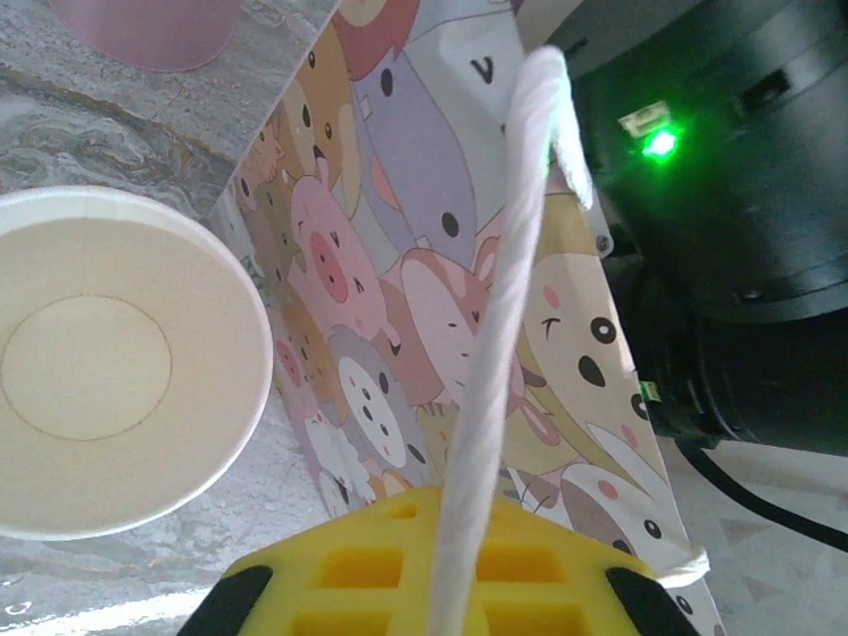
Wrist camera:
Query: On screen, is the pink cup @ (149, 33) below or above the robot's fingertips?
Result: above
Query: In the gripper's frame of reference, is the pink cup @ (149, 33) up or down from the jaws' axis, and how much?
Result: 0.093 m up
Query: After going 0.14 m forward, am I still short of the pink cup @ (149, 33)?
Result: yes
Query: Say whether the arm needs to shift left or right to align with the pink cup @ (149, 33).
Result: left
